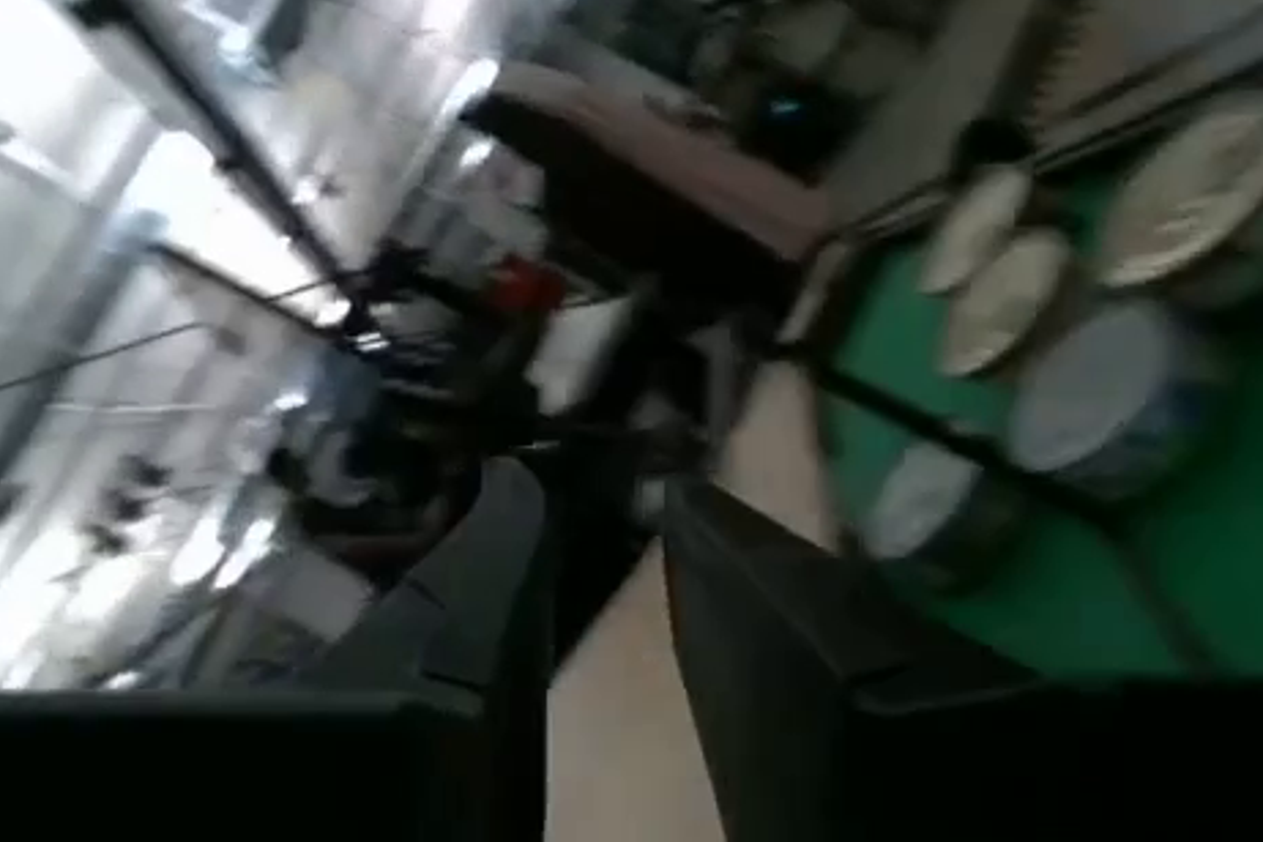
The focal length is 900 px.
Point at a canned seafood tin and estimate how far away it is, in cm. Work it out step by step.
Location: (1116, 403)
Endpoints: (1047, 472), (1190, 329)
Size in pixels = √((1190 - 1047)² + (472 - 329)²) = 202 px
True size ≈ 7.7 cm
Depth = focal length × true size / size in pixels = 900 × 7.7 / 202 = 34.3 cm
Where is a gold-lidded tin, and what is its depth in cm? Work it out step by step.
Location: (1018, 304)
Endpoints: (948, 373), (1072, 249)
Size in pixels = √((1072 - 948)² + (373 - 249)²) = 175 px
True size ≈ 8.3 cm
Depth = focal length × true size / size in pixels = 900 × 8.3 / 175 = 42.7 cm
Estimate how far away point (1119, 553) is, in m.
0.35
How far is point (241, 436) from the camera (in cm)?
401.6
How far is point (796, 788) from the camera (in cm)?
6.2
